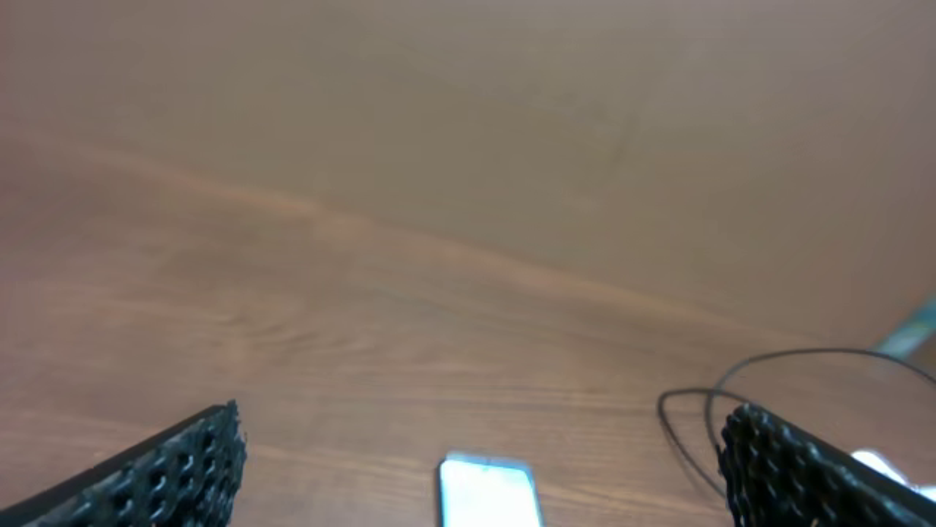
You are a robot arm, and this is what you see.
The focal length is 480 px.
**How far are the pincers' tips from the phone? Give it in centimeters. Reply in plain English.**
Distance from the claw tips to the phone is estimated at 28.4 cm.

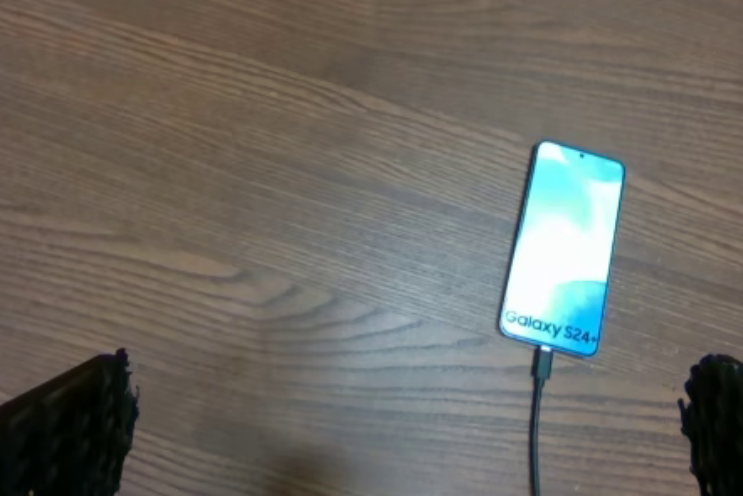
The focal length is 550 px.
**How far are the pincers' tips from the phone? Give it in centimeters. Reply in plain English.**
Distance from the claw tips to the phone is estimated at 35.1 cm.

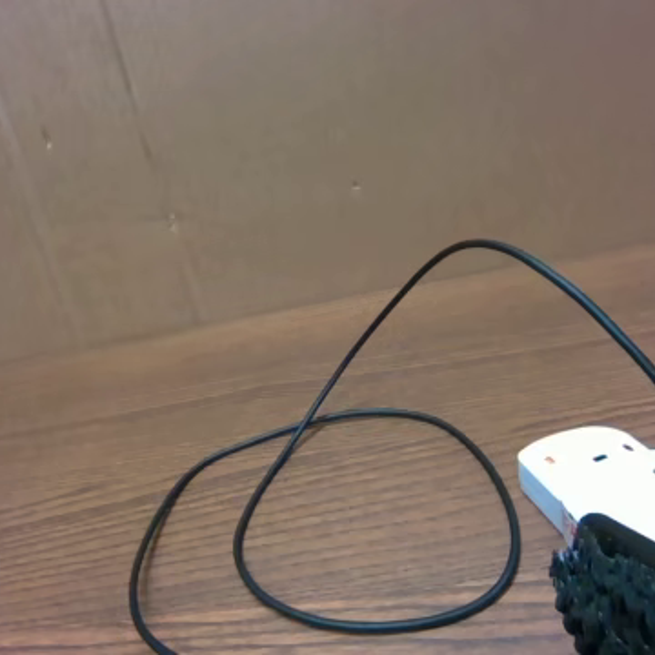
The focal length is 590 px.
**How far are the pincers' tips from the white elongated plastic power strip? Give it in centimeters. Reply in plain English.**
Distance from the claw tips to the white elongated plastic power strip is estimated at 26.4 cm.

